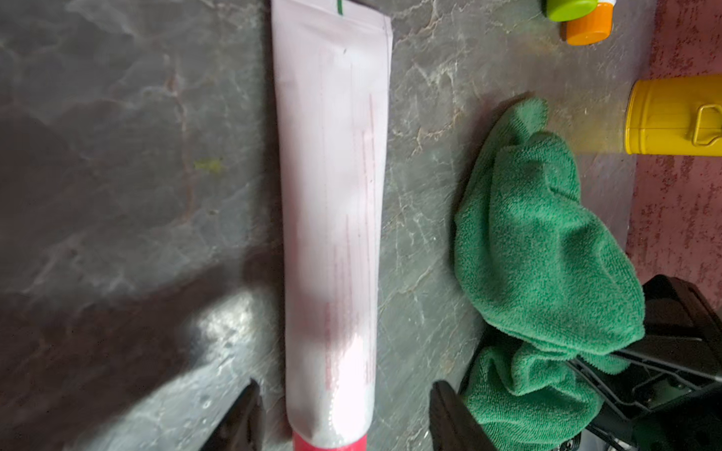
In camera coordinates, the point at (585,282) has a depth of 18.4 cm.
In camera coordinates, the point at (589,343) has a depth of 18.8 cm.
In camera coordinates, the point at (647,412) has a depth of 22.5 cm.
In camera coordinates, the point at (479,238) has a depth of 18.9 cm.
